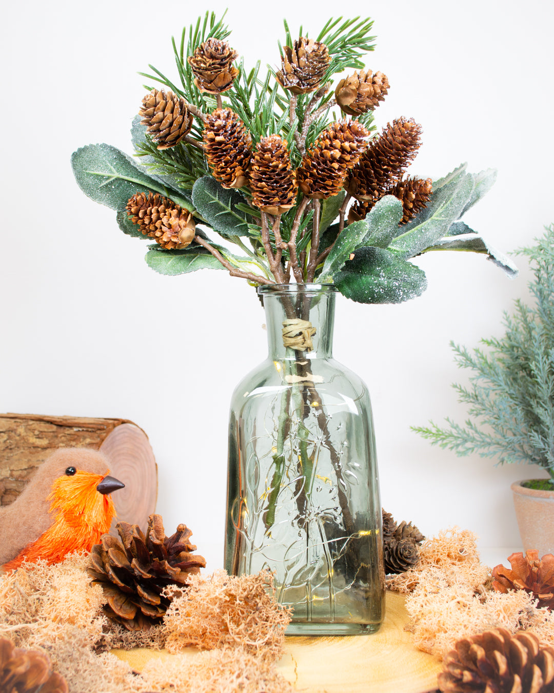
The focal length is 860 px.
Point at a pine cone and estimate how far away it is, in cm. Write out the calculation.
Pixel: (142, 570)
Opposite edges: (106, 615), (181, 524)
Size in pixels = √((181 − 106)² + (615 − 524)²) = 118 px
Physical size ≈ 6.2 cm
Distance from the camera = focal length × physical size ÷ size in pixels = 860 × 6.2 ÷ 118 = 45.2 cm
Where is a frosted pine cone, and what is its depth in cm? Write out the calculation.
Pixel: (384, 160)
Opposite edges: (355, 197), (415, 121)
Size in pixels = √((415 − 355)² + (197 − 121)²) = 97 px
Physical size ≈ 5.0 cm
Distance from the camera = focal length × physical size ÷ size in pixels = 860 × 5.0 ÷ 97 = 44.3 cm
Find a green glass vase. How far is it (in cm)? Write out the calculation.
Pixel: (305, 473)
Opposite edges: (286, 284), (324, 633)
Size in pixels = √((324 − 286)² + (633 − 284)²) = 351 px
Physical size ≈ 18.5 cm
Distance from the camera = focal length × physical size ÷ size in pixels = 860 × 18.5 ÷ 351 = 45.3 cm
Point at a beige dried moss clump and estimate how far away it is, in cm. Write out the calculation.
Pixel: (227, 615)
Opposite edges: (164, 616), (289, 615)
Size in pixels = √((289 − 164)² + (616 − 615)²) = 125 px
Physical size ≈ 6.1 cm
Distance from the camera = focal length × physical size ÷ size in pixels = 860 × 6.1 ÷ 125 = 42.0 cm
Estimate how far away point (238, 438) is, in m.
0.462
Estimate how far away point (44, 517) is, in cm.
52.1
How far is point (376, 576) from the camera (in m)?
0.451
